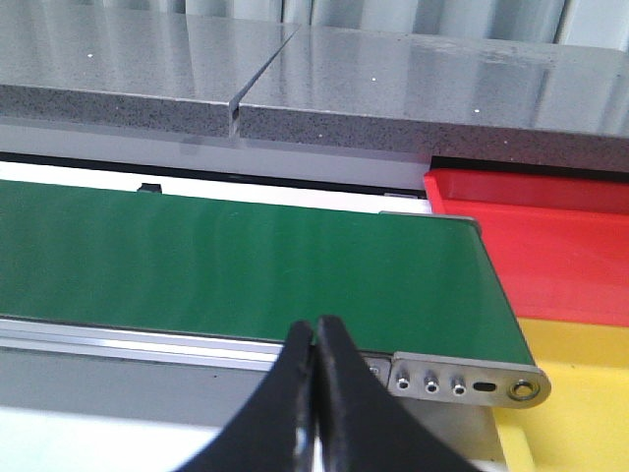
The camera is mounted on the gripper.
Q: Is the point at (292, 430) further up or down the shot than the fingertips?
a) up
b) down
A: b
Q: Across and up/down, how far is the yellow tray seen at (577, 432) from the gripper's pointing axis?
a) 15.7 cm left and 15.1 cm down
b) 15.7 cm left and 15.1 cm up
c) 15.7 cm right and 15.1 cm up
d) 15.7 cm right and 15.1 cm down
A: d
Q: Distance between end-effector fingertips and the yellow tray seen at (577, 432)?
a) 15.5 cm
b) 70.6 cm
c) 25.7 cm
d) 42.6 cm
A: c
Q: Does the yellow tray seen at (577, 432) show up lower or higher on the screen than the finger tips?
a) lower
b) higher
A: a
